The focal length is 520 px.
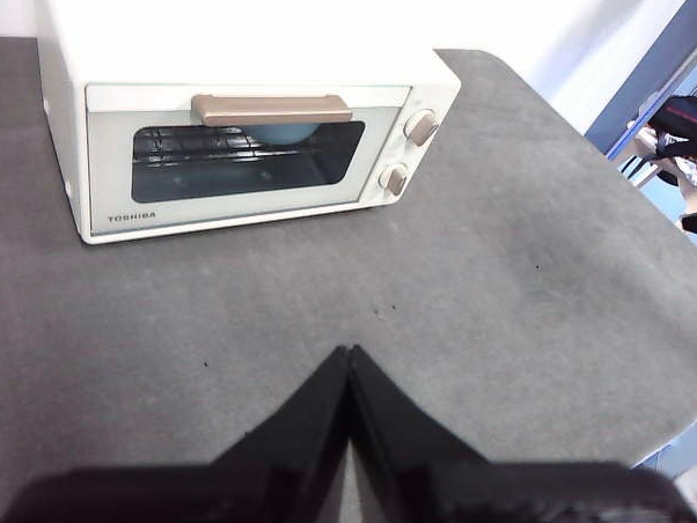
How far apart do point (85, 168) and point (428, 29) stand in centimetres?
77.5

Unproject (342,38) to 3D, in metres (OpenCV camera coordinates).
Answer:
(-0.006, -0.209, 0.491)

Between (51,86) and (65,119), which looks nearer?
(65,119)

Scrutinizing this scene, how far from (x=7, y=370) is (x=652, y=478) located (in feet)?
1.521

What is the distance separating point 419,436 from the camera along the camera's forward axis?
86mm

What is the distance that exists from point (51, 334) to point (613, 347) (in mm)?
614

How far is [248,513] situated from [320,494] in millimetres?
39

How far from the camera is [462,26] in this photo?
3.366 feet

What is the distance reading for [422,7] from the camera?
37.23 inches

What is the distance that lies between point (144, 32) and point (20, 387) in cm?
28.5

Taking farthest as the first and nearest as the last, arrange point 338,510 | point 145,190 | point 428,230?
point 428,230 → point 145,190 → point 338,510

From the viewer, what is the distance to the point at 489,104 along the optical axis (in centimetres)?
95.1

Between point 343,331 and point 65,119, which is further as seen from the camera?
point 343,331

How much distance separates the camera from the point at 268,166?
0.501 meters

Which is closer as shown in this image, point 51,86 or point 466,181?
point 51,86

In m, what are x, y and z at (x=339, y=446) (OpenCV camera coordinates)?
(-0.002, 0.038, 0.108)

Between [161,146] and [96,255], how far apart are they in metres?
0.143

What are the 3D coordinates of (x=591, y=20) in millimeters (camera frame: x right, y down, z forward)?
(552, -550, 1198)

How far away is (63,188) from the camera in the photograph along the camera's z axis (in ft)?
1.743

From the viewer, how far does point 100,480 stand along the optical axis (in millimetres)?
56

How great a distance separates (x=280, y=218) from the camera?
0.572 metres

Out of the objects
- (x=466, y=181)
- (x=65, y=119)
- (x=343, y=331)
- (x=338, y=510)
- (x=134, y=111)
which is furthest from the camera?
(x=466, y=181)

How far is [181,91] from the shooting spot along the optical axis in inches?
15.21
